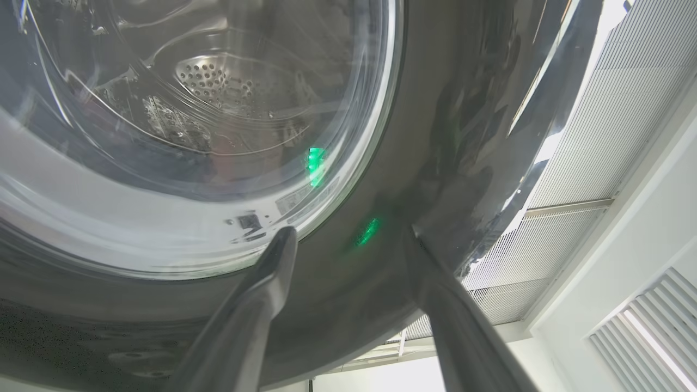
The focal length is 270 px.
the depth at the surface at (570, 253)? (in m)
1.70

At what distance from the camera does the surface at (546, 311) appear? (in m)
1.90

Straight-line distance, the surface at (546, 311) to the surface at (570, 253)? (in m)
0.51

